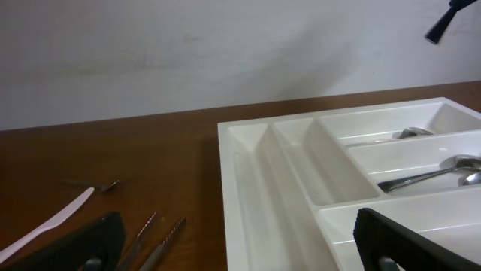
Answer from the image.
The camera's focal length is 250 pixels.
Aligning with the knife seen at 136,248. Lateral correction? Vertical correction? Answer in a sentence.

Pointing the fingers straight at the knife seen at 136,248 calls for a shift of 0.123 metres left and 0.170 metres down.

How far away from the viewer does the spoon seen at 468,162 sit? Answer in a sentence.

The distance from the camera to the spoon seen at 468,162 is 0.359 metres.

To center the gripper on the spoon seen at 468,162, go left or right? Answer in a sentence.

To bring the tool in line with the spoon seen at 468,162, nudge it right.

How far ahead of your fingertips is the knife seen at 136,248, counting only the way the gripper faces? Answer in a sentence.

Measured along the approach axis, the fingertips are short of the knife seen at 136,248 by 0.126 metres.

